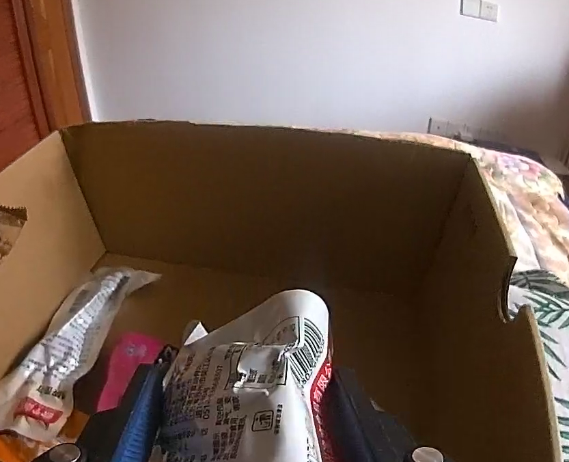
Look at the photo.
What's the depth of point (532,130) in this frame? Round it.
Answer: 174 cm.
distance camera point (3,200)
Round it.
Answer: 23 cm.
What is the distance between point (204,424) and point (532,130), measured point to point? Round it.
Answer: 213 cm.
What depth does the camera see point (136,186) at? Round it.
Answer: 31 cm.
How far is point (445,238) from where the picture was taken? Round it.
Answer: 27 cm.
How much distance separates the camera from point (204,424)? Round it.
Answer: 9 cm.
